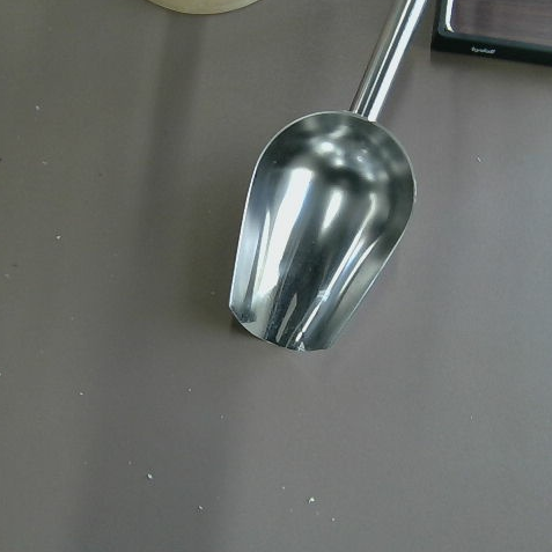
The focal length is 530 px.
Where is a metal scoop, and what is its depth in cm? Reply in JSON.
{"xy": [332, 192], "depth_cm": 33.8}
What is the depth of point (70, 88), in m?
0.37
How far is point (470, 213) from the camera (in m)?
0.36
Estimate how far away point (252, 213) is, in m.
0.33
